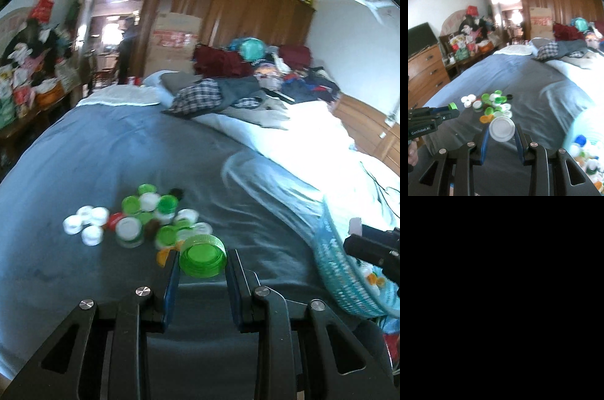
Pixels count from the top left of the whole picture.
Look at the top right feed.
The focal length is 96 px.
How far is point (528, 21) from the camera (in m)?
1.230
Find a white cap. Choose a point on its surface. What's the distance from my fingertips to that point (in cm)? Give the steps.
Where the fingertips would meet: at (501, 127), depth ≈ 12.9 cm
White cap: at (502, 128), depth ≈ 11.3 cm
Forward = object depth − fingertip depth = 11.3 − 12.9 = -1.6 cm
Right of the fingertips ≈ 0.1 cm
Down from the fingertips ≈ -0.4 cm
Straight-line distance = √(forward² + right² + down²) = √((-1.6)² + 0.1² + (-0.4)²) = 1.7 cm
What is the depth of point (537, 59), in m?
0.726
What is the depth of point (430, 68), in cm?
82.7
